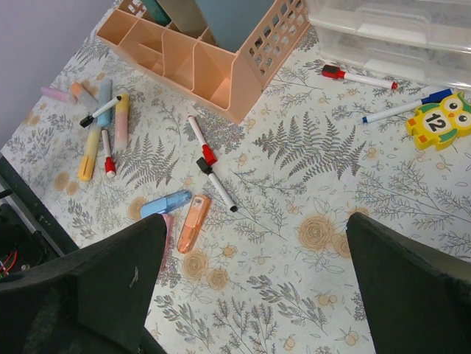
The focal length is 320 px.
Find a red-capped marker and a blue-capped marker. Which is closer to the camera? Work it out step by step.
Red-capped marker: pixel (331, 71), depth ≈ 44.8 cm
Blue-capped marker: pixel (433, 99), depth ≈ 38.0 cm
Depths: 38.0 < 44.8
Answer: blue-capped marker
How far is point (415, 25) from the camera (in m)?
0.333
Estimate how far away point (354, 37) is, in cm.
40.0
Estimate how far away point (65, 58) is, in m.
0.799
